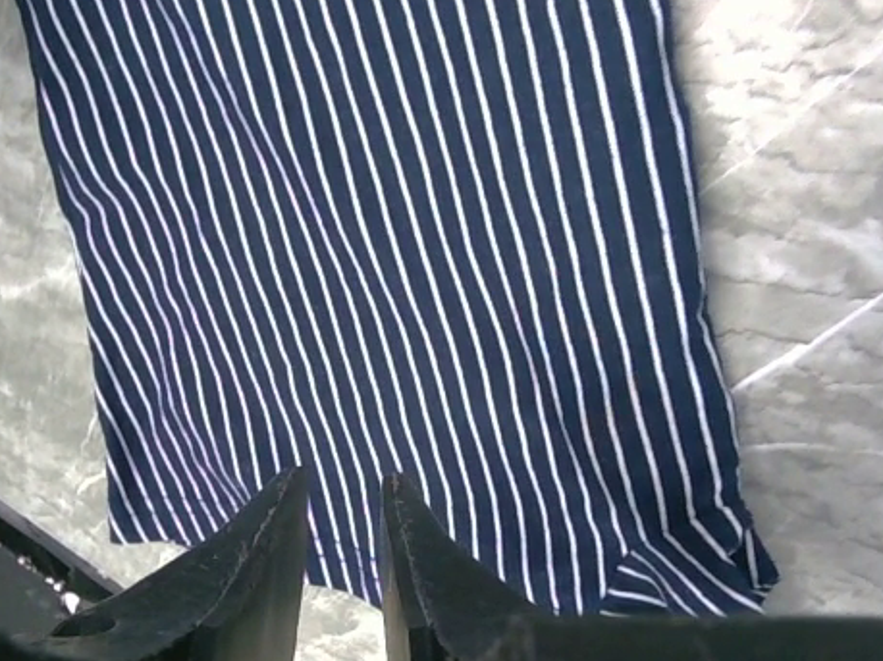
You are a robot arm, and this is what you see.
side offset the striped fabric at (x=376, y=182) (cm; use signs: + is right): 0.7
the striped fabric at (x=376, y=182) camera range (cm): 18.9
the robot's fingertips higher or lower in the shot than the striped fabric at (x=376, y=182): lower
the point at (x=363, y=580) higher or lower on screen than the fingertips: lower
